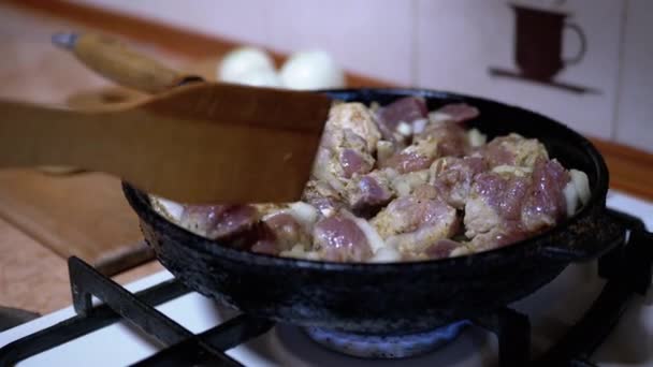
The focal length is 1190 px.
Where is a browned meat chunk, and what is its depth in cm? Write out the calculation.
Location: (514, 204)
Edge pixels: (465, 228), (568, 178)
Apparent span = √((568 − 465)² + (228 − 178)²) = 114 px
Physical span ≈ 6.8 cm
Depth = focal length × physical span ÷ apparent span = 1190 × 6.8 ÷ 114 = 71.0 cm
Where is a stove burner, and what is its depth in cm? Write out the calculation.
Location: (386, 342)
Edge pixels: (315, 340), (469, 323)
Apparent span = √((469 − 315)² + (340 − 323)²) = 155 px
Physical span ≈ 9.3 cm
Depth = focal length × physical span ÷ apparent span = 1190 × 9.3 ÷ 155 = 71.4 cm
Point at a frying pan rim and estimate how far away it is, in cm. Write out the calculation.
Location: (440, 264)
Edge pixels: (157, 230), (604, 170)
Apparent span = √((604 − 157)² + (230 − 170)²) = 451 px
Physical span ≈ 24.8 cm
Depth = focal length × physical span ÷ apparent span = 1190 × 24.8 ÷ 451 = 65.4 cm
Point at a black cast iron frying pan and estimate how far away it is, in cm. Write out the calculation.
Location: (398, 282)
Edge pixels: (184, 282), (605, 214)
Apparent span = √((605 − 184)² + (282 − 214)²) = 426 px
Physical span ≈ 22.7 cm
Depth = focal length × physical span ÷ apparent span = 1190 × 22.7 ÷ 426 = 63.4 cm
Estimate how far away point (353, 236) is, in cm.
67.5
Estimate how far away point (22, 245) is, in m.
0.907
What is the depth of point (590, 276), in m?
0.782
